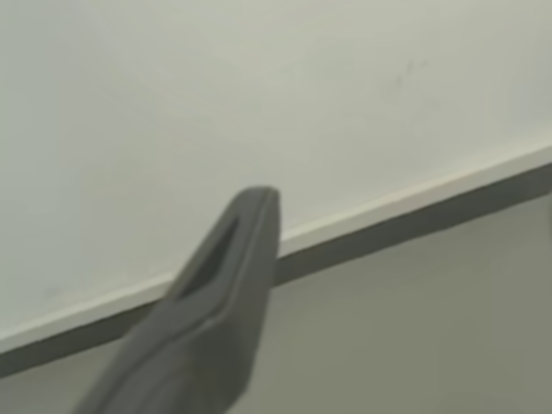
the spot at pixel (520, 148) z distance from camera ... 71.4 cm.
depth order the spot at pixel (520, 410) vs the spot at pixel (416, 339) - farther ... The spot at pixel (416, 339).
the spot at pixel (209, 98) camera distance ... 71.9 cm.
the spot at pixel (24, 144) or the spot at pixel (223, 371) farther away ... The spot at pixel (24, 144).
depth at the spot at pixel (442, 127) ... 71.0 cm.
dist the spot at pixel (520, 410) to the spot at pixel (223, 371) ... 56.5 cm.
